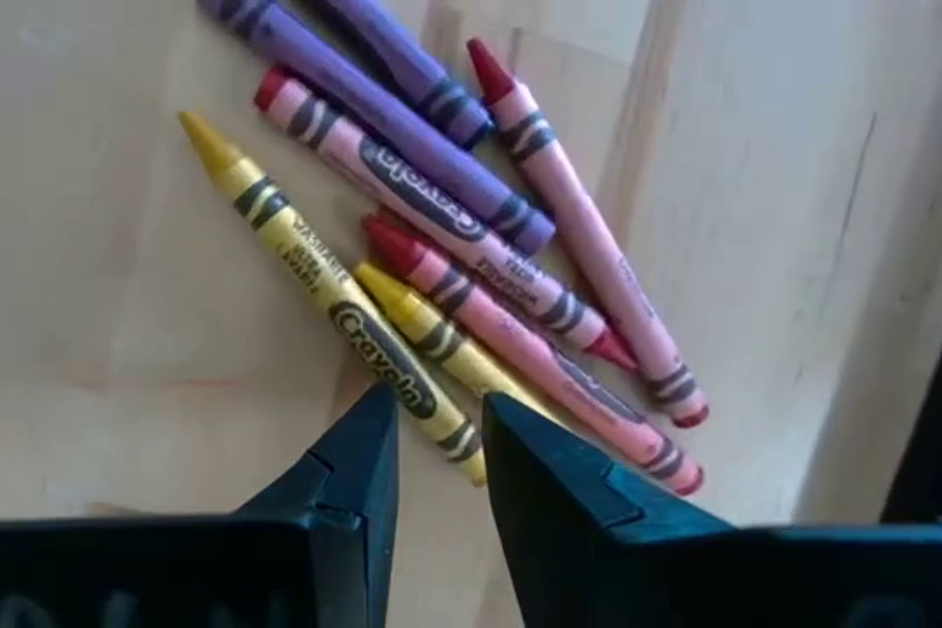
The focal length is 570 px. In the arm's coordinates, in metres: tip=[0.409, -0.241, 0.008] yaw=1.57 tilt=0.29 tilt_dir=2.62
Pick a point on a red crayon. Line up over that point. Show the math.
Red crayon: at (527, 136)
Spot straight below the gripper: (447, 401)
Offset right in the image ≈ 0.015 m
Offset up in the image ≈ 0.053 m
Image right, in the arm's axes = (cos(yaw), sin(yaw)) = (cos(1.57), sin(1.57)) = (0.001, 1.000)
Image up, in the arm's axes = (-sin(yaw), cos(yaw)) = (-1.000, 0.001)
Move = offset right × image right + offset up × image up = 0.015 × (0.001, 1.000) + 0.053 × (-1.000, 0.001) = (-0.053, 0.015) m
New position = tip + move = (0.409, -0.241) + (-0.053, 0.015) = (0.356, -0.226) m
Length of the move = √((-0.053)² + 0.015²) = 0.055 m
Already lined up (within 0.02 m)? 0.055 ≥ 0.02, so no
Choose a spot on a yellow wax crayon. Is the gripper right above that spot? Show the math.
Yellow wax crayon: at (435, 339)
Spot straight below the gripper: (447, 401)
Offset right in the image ≈ -0.003 m
Offset up in the image ≈ 0.013 m
Image right, in the arm's axes = (cos(yaw), sin(yaw)) = (cos(1.57), sin(1.57)) = (0.001, 1.000)
Image up, in the arm's axes = (-sin(yaw), cos(yaw)) = (-1.000, 0.001)
Move = offset right × image right + offset up × image up = -0.003 × (0.001, 1.000) + 0.013 × (-1.000, 0.001) = (-0.013, -0.003) m
New position = tip + move = (0.409, -0.241) + (-0.013, -0.003) = (0.396, -0.244) m
Length of the move = √((-0.013)² + (-0.003)²) = 0.013 m
Lined up (within 0.02 m)? 0.013 < 0.02, so yes
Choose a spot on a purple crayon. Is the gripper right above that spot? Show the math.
Purple crayon: at (396, 54)
Spot straight below the gripper: (447, 401)
Offset right in the image ≈ -0.011 m
Offset up in the image ≈ 0.067 m
Image right, in the arm's axes = (cos(yaw), sin(yaw)) = (cos(1.57), sin(1.57)) = (0.001, 1.000)
Image up, in the arm's axes = (-sin(yaw), cos(yaw)) = (-1.000, 0.001)
Move = offset right × image right + offset up × image up = -0.011 × (0.001, 1.000) + 0.067 × (-1.000, 0.001) = (-0.067, -0.011) m
New position = tip + move = (0.409, -0.241) + (-0.067, -0.011) = (0.342, -0.252) m
Length of the move = √((-0.067)² + (-0.011)²) = 0.068 m
Lined up (within 0.02 m)? 0.068 ≥ 0.02, so no
